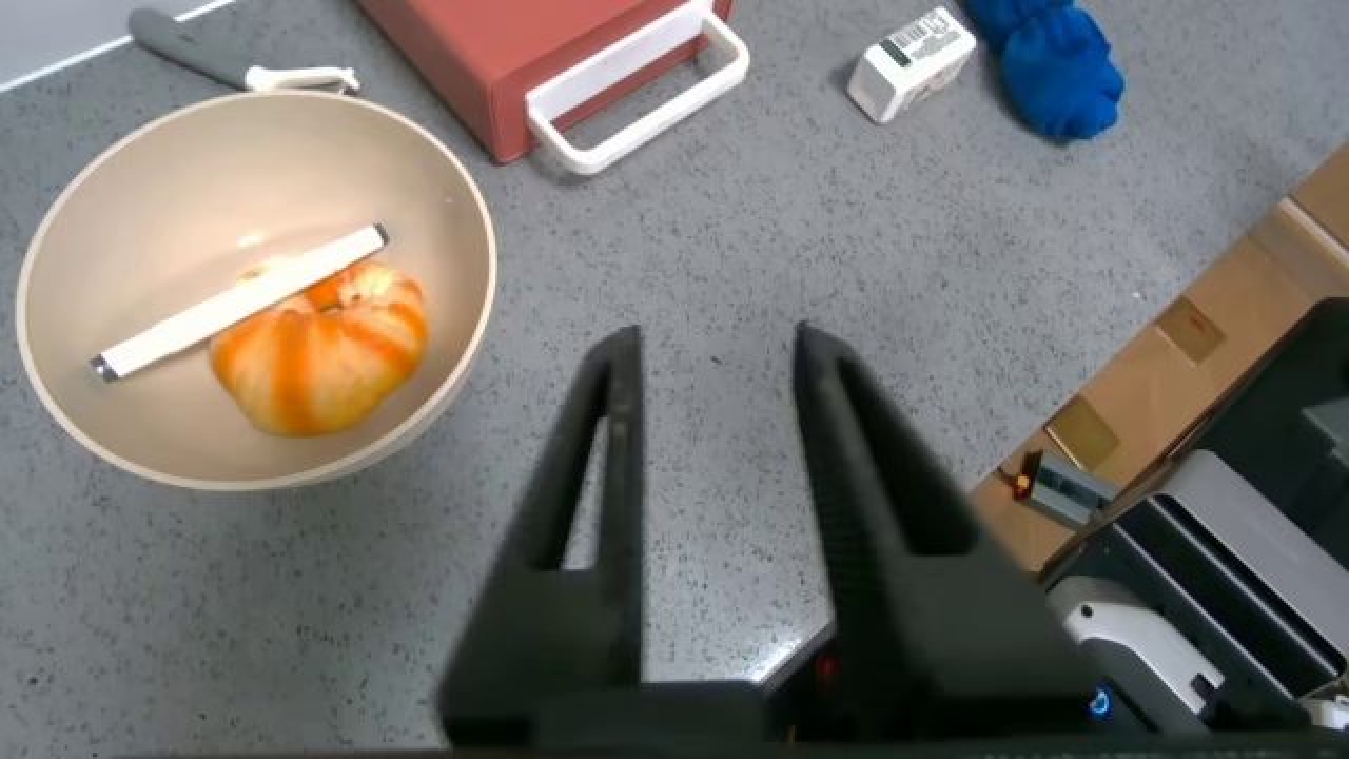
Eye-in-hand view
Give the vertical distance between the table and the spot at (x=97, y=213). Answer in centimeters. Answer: 8.3 centimetres
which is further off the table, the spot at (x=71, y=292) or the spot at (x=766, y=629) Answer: the spot at (x=71, y=292)
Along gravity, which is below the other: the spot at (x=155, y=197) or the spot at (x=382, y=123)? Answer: the spot at (x=155, y=197)
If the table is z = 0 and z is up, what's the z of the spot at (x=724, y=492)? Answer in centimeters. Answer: 0.0 centimetres
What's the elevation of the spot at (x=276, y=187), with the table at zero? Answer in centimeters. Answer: 4.7 centimetres
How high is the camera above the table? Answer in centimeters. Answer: 38.4 centimetres
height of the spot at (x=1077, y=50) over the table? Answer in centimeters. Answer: 4.7 centimetres
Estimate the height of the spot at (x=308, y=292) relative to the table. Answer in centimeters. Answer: 2.9 centimetres
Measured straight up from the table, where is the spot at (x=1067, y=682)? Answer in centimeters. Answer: 31.8 centimetres
